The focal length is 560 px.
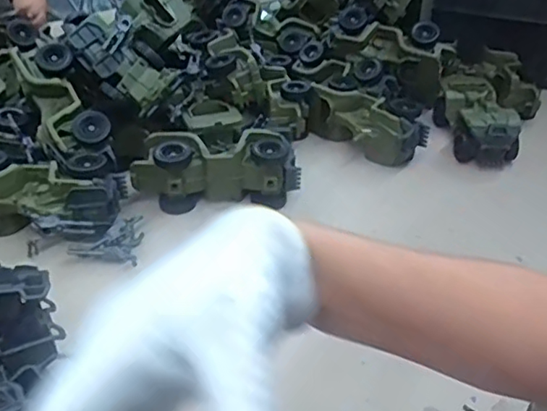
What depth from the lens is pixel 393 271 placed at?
27.3 centimetres

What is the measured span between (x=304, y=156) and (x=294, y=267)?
53.1 cm

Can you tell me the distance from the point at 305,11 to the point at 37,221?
0.63 m

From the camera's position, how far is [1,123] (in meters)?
0.70

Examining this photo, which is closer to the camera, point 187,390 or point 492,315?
point 187,390

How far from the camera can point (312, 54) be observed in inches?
35.83

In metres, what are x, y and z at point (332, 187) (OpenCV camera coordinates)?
(0.078, -0.023, 0.742)

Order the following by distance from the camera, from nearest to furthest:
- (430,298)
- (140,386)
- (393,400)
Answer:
(140,386) < (430,298) < (393,400)

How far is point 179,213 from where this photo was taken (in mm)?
694

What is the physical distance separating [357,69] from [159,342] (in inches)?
28.55

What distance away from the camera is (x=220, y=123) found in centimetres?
73.4

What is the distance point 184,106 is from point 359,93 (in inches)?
9.96

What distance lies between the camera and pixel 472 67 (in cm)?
100.9

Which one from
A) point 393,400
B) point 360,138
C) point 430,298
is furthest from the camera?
point 360,138

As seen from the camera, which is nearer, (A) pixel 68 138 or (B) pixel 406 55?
(A) pixel 68 138

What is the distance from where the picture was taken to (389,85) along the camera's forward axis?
0.86 m

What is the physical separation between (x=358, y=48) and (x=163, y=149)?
15.20 inches

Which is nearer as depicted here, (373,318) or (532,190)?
(373,318)

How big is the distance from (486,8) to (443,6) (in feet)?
0.25

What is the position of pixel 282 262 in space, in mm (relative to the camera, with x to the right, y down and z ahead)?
(4, 26, 254)

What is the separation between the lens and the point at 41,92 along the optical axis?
0.68 meters

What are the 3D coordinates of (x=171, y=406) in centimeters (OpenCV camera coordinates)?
(-3.6, 7.1, 19.8)

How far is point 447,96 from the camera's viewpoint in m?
0.85
